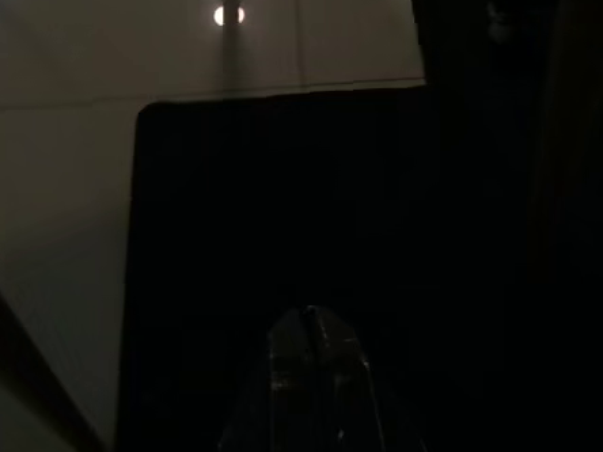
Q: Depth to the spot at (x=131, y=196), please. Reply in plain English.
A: The camera's distance to the spot at (x=131, y=196) comes out to 0.804 m.
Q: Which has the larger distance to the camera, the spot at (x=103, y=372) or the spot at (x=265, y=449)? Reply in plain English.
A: From the camera's viewpoint, the farther of the spot at (x=103, y=372) and the spot at (x=265, y=449) is the spot at (x=103, y=372).
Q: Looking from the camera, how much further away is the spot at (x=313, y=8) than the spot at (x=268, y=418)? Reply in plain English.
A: Seen from the camera, the spot at (x=313, y=8) lies further off than the spot at (x=268, y=418) by about 0.874 m.
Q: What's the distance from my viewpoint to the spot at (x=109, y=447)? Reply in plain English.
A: The range from the camera to the spot at (x=109, y=447) is 0.637 m.
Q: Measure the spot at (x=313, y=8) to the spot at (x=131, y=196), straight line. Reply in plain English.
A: A string stretched from the spot at (x=313, y=8) to the spot at (x=131, y=196) would measure 0.451 m.
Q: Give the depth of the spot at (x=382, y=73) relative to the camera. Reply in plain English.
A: Along the camera's viewing axis, the spot at (x=382, y=73) is 0.886 m out.
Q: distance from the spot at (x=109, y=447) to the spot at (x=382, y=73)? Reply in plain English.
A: The distance separating the spot at (x=109, y=447) and the spot at (x=382, y=73) is roughly 0.680 m.
